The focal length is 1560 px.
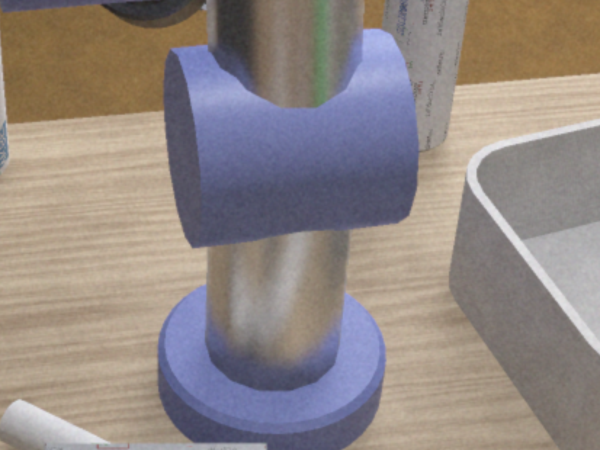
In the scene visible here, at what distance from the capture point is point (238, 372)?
2.737ft

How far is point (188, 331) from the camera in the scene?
86.8cm

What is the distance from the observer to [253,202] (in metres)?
0.729

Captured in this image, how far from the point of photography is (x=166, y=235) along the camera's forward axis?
0.980 meters

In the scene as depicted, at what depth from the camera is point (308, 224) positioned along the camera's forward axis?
0.752 m

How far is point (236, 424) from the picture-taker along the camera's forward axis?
0.821 metres
